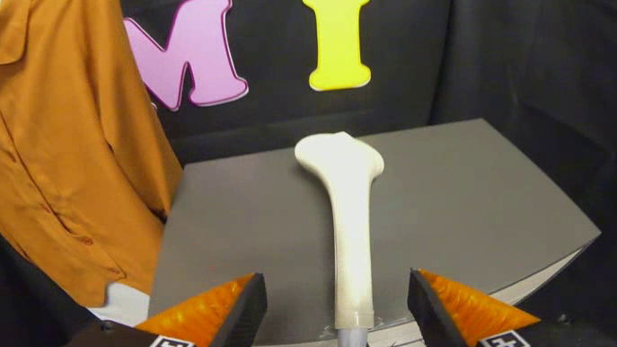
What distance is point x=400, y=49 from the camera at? 70.6 centimeters.
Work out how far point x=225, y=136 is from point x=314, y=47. 36.3 centimeters.
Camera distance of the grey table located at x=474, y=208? 30.9 centimeters.
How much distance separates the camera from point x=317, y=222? 33.1 centimeters.
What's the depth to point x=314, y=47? 66.0 centimeters.
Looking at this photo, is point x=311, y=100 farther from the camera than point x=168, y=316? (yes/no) Yes.
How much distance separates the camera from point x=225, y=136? 79.0 centimeters.
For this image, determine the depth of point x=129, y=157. 29.7 centimeters.
